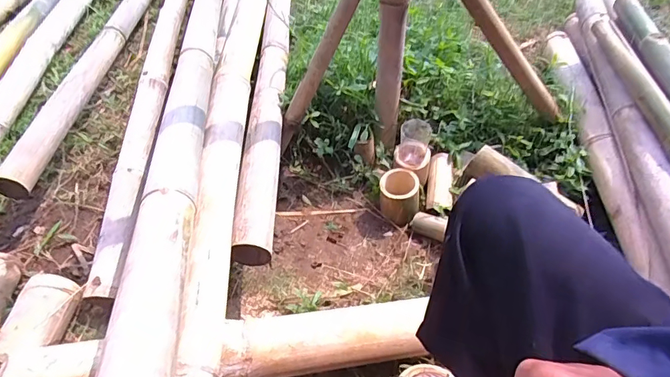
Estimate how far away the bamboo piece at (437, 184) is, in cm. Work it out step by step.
Edges: (440, 152), (438, 209)
Actual size ≈ 12.7 cm
Apparent size = √((440 − 438)² + (209 − 152)²) = 57 px
Focal length ≈ 430 px
Distance from the camera = focal length × actual size / apparent size = 430 × 12.7 / 57 = 95.8 cm
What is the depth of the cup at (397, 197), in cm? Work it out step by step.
Edges: (400, 168), (400, 226)
Actual size ≈ 12.6 cm
Apparent size = 226 − 168 = 58 px
Distance from the camera = focal length × actual size / apparent size = 430 × 12.6 / 58 = 93.4 cm
